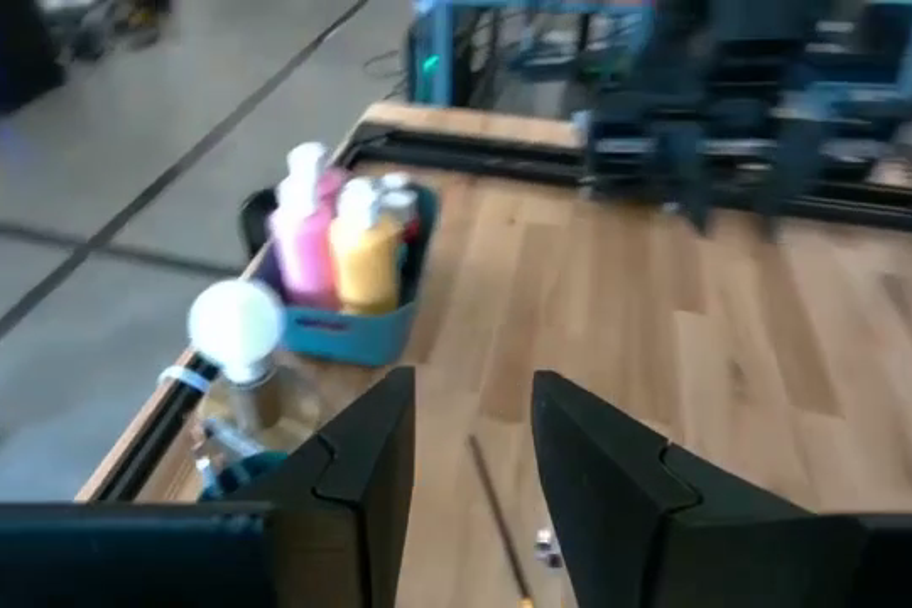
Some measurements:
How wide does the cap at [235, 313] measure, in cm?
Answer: Around 5.9 cm.
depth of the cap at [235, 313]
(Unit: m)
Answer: Around 0.348 m.
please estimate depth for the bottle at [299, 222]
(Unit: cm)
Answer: Around 42.9 cm.
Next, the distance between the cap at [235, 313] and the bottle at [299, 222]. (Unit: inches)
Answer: Around 4.3 in.
